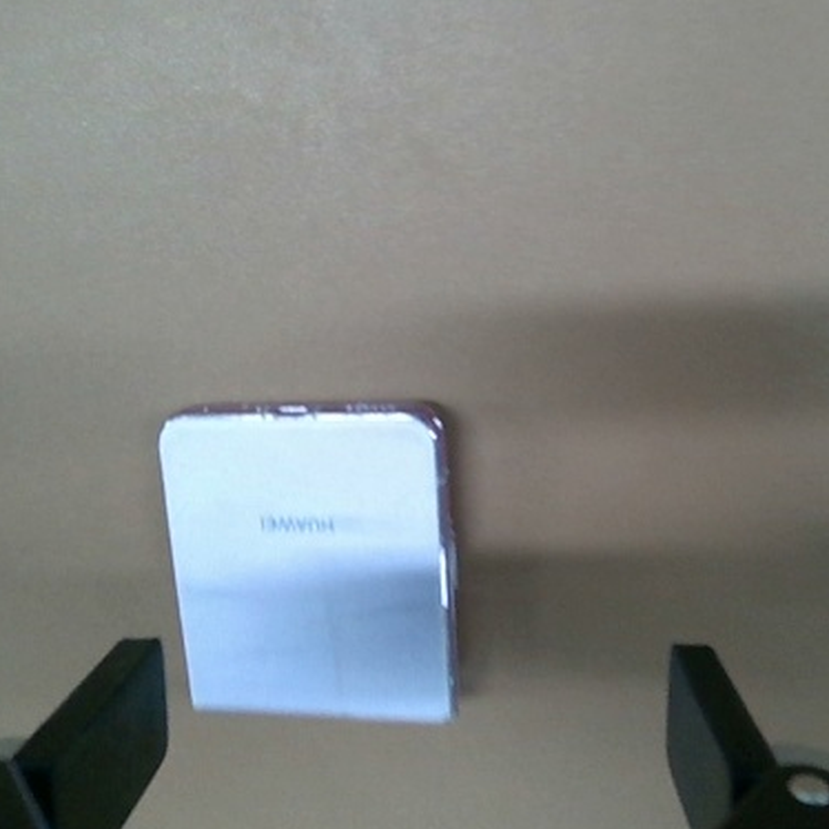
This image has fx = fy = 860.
> How far is the phone in front of your fingers, counting only the gripper's forward direction in centimetres? Format: JSON
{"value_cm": 5}
> how much do i slide the jaws over and up or down so they're lined up on the phone
I need it in centimetres. Format: JSON Count left and down as positive.
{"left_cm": 3, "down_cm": -1}
